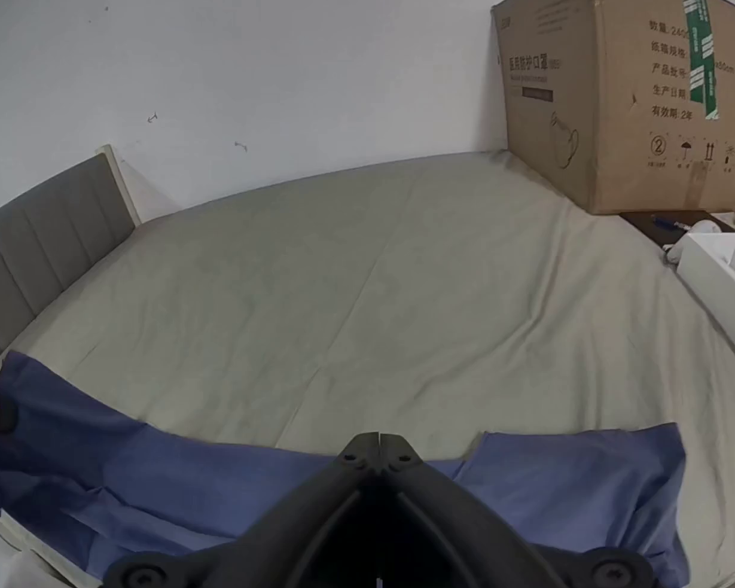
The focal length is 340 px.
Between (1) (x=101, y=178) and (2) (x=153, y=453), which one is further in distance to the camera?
(1) (x=101, y=178)

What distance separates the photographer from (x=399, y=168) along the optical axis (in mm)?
1001

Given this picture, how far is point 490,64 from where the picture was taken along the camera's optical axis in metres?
0.911

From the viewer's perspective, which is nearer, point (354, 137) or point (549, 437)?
point (549, 437)

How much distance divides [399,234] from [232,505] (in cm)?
49.5

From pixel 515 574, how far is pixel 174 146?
1461 mm

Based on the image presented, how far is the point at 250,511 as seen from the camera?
230mm

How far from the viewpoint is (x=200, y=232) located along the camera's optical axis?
34.67 inches

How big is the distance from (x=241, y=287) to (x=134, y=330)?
0.702 feet

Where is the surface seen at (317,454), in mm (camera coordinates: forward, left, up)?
(273, 44, -140)

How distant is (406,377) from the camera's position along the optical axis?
13.05 inches

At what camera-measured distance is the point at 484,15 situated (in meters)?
0.812

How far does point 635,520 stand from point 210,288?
64.3 cm

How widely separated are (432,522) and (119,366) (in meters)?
0.544

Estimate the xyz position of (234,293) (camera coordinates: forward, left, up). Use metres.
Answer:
(0.538, 0.221, 0.001)

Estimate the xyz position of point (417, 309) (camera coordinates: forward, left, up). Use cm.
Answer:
(41.7, -6.2, -1.9)

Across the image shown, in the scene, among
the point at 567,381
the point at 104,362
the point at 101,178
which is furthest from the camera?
the point at 101,178

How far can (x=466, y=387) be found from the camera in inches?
12.04

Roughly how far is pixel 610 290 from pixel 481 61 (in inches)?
36.63

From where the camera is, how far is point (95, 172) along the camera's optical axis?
1014 mm

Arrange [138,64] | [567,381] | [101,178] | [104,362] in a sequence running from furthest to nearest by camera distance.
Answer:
[101,178] → [138,64] → [104,362] → [567,381]

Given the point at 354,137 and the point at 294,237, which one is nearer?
the point at 294,237

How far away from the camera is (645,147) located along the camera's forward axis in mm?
462
